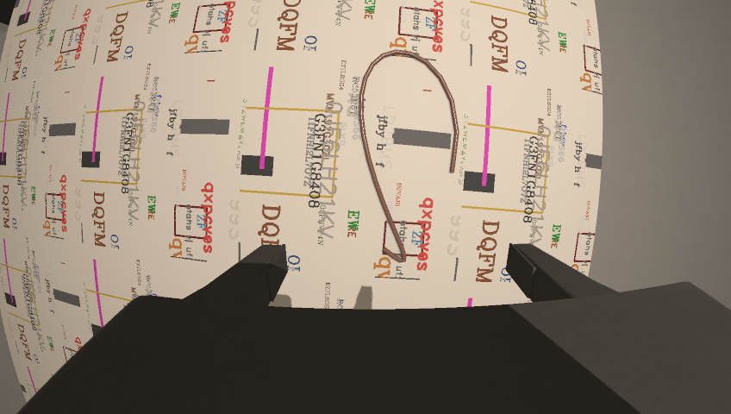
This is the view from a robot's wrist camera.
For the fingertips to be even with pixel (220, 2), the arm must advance 286 millimeters.
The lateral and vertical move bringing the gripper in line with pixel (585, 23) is 273 millimeters to the right and 184 millimeters up.
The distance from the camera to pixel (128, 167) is 357 millimeters.
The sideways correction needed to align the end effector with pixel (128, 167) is 302 millimeters to the left.
